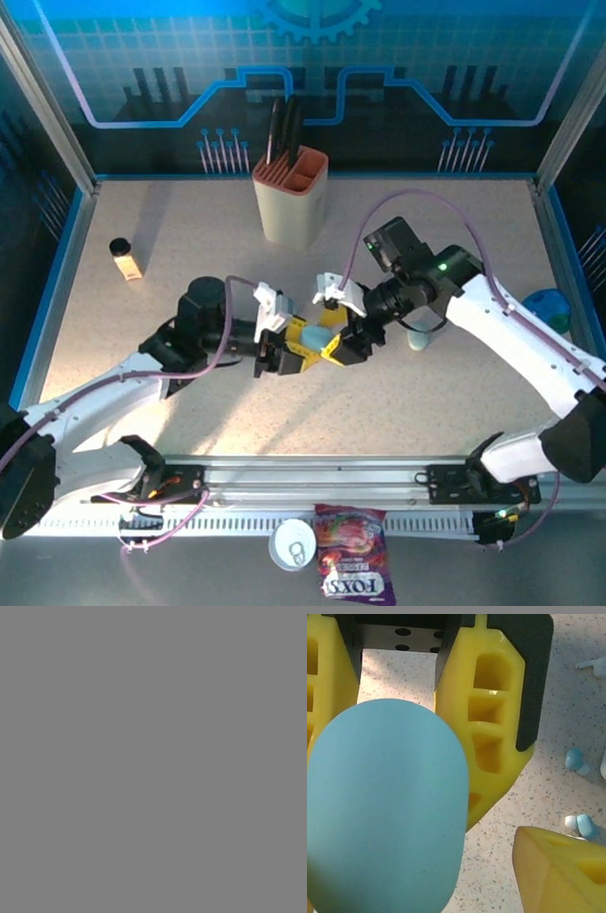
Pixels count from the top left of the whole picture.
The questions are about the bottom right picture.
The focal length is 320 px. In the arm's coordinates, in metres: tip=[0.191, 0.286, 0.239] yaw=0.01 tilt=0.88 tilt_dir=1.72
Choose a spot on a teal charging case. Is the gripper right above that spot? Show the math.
Teal charging case: pixel (384, 804)
Where the gripper would land: (417, 843)
Error right in the image ≈ -0.004 m
Error up in the image ≈ 0.007 m
Image right, in the arm's axes = (cos(yaw), sin(yaw)) = (cos(0.01), sin(0.01)) = (1.000, 0.010)
Image up, in the arm's axes = (-sin(yaw), cos(yaw)) = (-0.010, 1.000)
Move = error right × image right + error up × image up = -0.004 × (1.000, 0.010) + 0.007 × (-0.010, 1.000) = (-0.004, 0.007) m
Target = tip + move = (0.191, 0.286) + (-0.004, 0.007) = (0.187, 0.293) m
Distance to move = √((-0.004)² + 0.007²) = 0.008 m
Lined up (within 0.02 m)? 0.008 < 0.02, so yes
